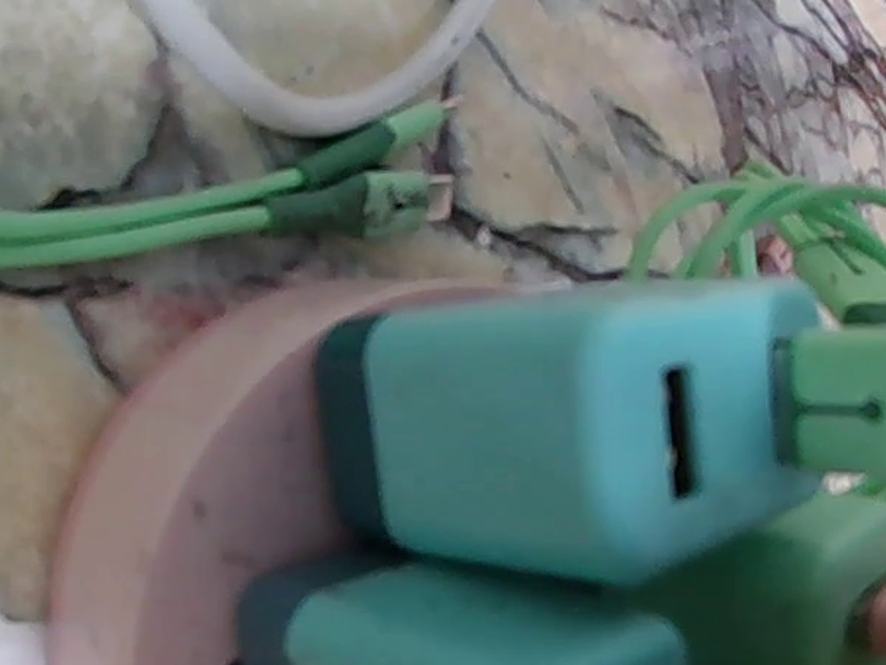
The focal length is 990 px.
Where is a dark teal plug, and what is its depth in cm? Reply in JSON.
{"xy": [587, 435], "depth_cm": 8.3}
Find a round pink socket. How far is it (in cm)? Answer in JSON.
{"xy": [203, 488], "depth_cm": 10.2}
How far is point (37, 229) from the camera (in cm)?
11.4
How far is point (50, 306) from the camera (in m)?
0.121
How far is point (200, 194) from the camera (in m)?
0.135
